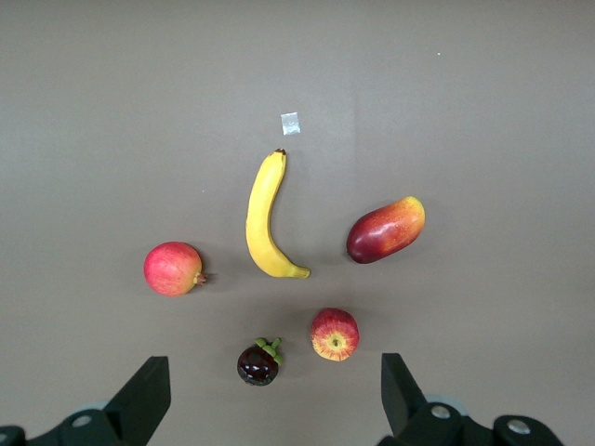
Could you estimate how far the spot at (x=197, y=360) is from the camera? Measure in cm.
~57.4 centimeters.
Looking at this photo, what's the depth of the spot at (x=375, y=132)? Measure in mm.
~515 millimeters.
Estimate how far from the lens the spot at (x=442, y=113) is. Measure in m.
~0.508 meters.
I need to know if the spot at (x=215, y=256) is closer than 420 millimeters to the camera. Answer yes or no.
No.
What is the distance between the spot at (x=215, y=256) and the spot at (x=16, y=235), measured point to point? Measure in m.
~0.315 meters.
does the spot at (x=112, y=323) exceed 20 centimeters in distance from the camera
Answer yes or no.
Yes.
